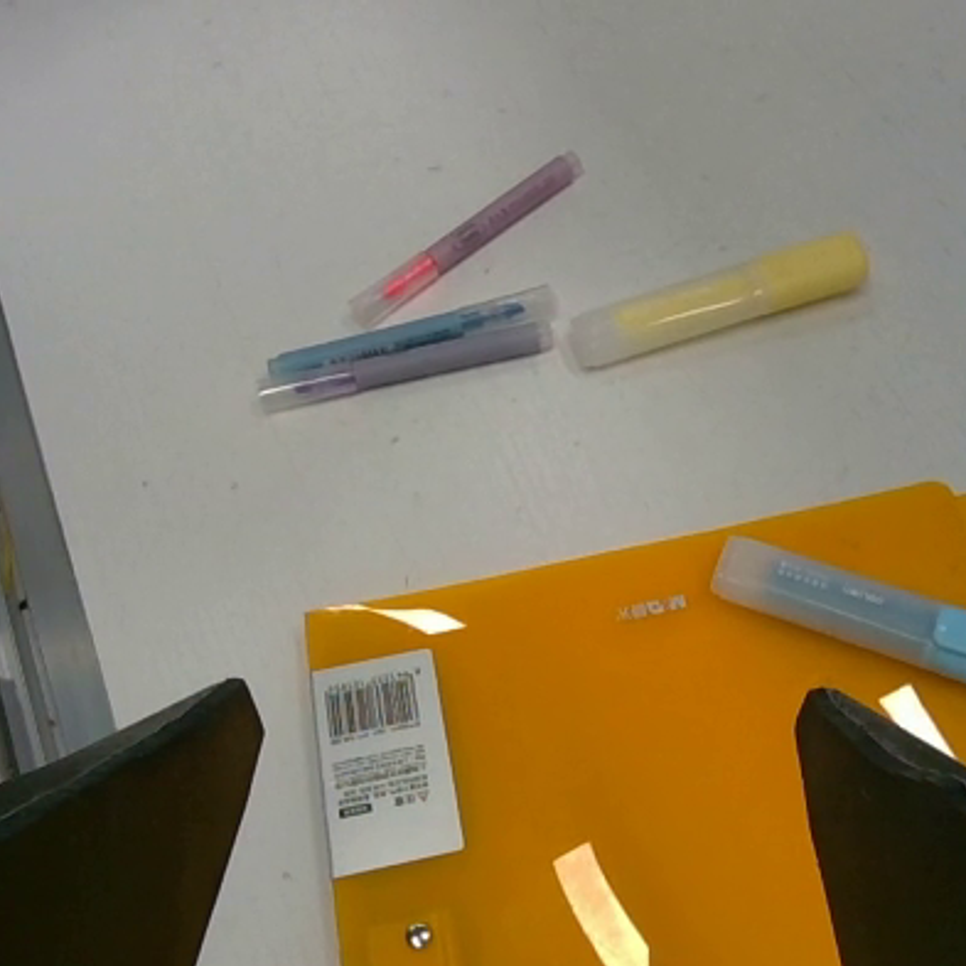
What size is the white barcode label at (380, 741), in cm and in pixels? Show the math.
Physical span ≈ 6.9 cm
Endpoints: (368, 661), (399, 863)
Span in the image = √((399 - 368)² + (863 - 661)²) = 204 px
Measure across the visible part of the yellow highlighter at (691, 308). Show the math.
Physical span ≈ 12.0 cm
Endpoints: (572, 344), (866, 256)
Span in the image = √((866 - 572)² + (344 - 256)²) = 307 px
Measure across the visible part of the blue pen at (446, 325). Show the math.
Physical span ≈ 12.0 cm
Endpoints: (270, 365), (555, 301)
Span in the image = √((555 - 270)² + (365 - 301)²) = 292 px
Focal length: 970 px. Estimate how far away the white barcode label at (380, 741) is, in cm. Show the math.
Distance = focal length · physical span / span in the image = 970 · 6.9 / 204 = 32.8 cm
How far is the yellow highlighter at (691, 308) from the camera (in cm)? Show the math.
Distance = focal length · physical span / span in the image = 970 · 12.0 / 307 = 37.9 cm
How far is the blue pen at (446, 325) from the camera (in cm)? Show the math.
Distance = focal length · physical span / span in the image = 970 · 12.0 / 292 = 39.9 cm
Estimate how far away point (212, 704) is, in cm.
13.5
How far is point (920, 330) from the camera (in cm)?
37.6
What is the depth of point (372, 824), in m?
0.30
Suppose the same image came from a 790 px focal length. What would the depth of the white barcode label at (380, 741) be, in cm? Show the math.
Distance = focal length · physical span / span in the image = 790 · 6.9 / 204 = 26.7 cm
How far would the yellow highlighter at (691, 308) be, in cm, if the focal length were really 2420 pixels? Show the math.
Distance = focal length · physical span / span in the image = 2420 · 12.0 / 307 = 94.6 cm
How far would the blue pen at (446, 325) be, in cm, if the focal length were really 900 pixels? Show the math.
Distance = focal length · physical span / span in the image = 900 · 12.0 / 292 = 37.0 cm
